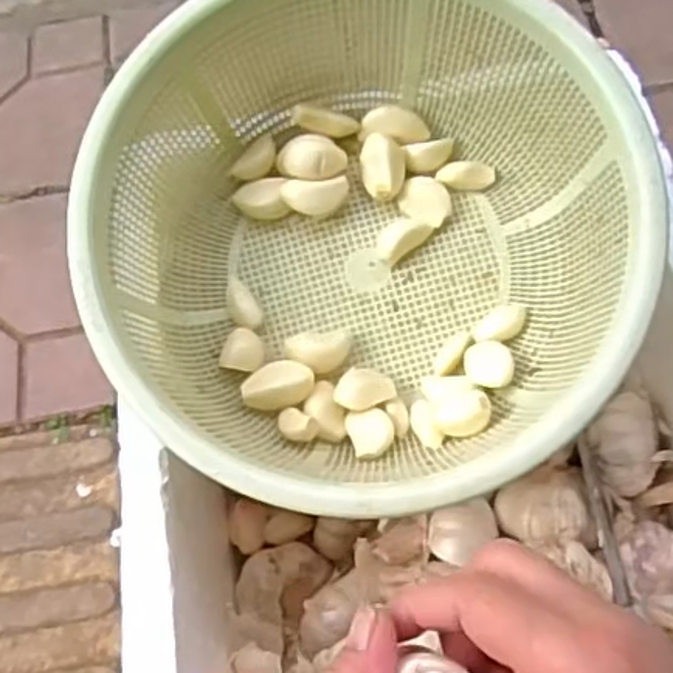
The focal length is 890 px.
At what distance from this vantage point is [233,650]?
43.7cm

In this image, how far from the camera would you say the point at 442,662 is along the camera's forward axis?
0.265 meters

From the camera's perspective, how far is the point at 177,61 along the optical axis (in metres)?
0.418

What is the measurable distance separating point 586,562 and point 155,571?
0.199 meters

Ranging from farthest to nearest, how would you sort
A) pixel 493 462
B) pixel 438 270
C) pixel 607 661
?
pixel 438 270 → pixel 493 462 → pixel 607 661

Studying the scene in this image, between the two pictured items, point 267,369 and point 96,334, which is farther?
point 267,369

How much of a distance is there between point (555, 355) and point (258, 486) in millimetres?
167

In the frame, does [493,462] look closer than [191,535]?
Yes

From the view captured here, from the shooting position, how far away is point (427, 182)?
47.5 centimetres

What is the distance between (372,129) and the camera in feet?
1.556

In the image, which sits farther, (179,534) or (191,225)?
(191,225)

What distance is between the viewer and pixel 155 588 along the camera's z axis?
37.1 cm

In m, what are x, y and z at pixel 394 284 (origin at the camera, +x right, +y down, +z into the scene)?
(0.031, -0.027, 0.470)

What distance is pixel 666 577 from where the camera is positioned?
1.442 ft

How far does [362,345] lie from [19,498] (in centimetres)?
52.7

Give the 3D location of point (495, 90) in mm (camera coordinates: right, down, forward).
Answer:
(82, -126, 462)

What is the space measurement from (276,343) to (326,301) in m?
0.034

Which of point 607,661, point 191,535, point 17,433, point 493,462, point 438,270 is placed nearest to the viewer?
point 607,661

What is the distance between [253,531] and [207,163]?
0.663 ft

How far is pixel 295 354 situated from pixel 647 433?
0.599 ft

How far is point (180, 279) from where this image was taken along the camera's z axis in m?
0.463

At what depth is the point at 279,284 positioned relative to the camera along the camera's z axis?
472 millimetres

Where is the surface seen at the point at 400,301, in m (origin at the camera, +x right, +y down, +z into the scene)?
(0.034, -0.018, 0.468)
